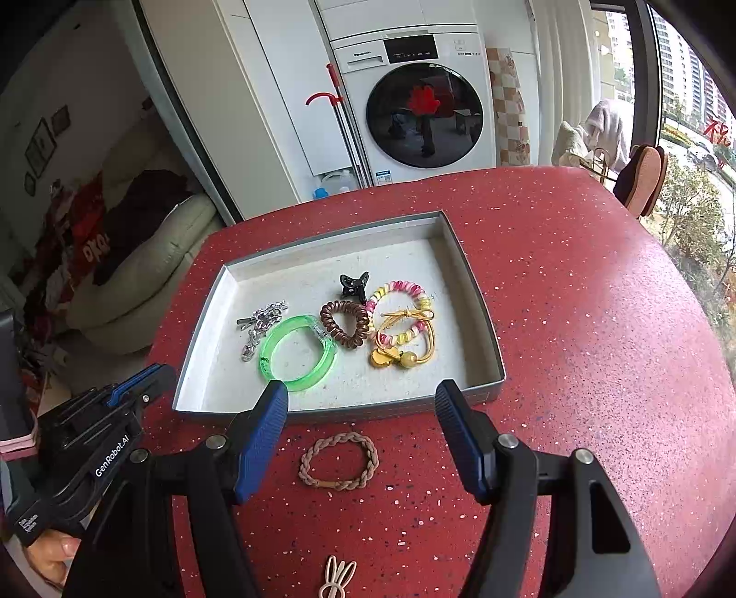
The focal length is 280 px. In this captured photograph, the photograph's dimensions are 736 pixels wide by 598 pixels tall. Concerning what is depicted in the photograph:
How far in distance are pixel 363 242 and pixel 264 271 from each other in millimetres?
137

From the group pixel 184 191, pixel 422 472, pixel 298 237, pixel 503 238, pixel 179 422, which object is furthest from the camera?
pixel 184 191

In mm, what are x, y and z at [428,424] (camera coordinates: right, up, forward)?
(52, -83, 197)

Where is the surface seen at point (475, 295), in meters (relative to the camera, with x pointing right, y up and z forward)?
(0.097, 0.016, 0.224)

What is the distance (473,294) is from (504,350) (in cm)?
5.5

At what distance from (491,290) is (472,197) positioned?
0.185 m

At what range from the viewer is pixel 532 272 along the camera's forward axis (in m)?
0.255

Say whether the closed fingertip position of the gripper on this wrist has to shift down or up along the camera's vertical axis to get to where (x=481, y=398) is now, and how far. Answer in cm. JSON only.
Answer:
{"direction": "down", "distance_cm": 2.3}

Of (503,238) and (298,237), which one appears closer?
(503,238)

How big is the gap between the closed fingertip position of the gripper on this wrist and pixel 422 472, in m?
0.099

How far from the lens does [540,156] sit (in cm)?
90.1

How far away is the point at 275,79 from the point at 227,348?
3.792ft

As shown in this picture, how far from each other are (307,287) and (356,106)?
3.290ft

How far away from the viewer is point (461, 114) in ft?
2.978

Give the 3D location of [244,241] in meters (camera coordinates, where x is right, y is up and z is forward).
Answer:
(-0.202, 0.128, 0.455)

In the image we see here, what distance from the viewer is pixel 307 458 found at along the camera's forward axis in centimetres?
19.7

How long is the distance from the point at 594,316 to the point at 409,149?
1.120m

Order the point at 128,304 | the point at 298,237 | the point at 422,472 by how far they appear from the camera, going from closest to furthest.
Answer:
the point at 422,472
the point at 298,237
the point at 128,304

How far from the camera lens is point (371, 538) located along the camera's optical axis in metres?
0.152

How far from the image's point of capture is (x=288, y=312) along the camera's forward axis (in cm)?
30.4

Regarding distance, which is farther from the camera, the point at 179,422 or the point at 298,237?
the point at 298,237

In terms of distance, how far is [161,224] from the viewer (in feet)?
2.830

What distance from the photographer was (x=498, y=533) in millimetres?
42

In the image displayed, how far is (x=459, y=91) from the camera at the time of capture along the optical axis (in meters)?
0.828

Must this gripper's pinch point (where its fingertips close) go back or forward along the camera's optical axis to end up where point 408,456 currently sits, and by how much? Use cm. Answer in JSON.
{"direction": "forward", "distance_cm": 5.7}

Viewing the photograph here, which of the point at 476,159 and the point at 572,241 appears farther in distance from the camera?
the point at 476,159

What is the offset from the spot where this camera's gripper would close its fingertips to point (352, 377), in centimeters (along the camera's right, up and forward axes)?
(-0.8, -1.7, 10.6)
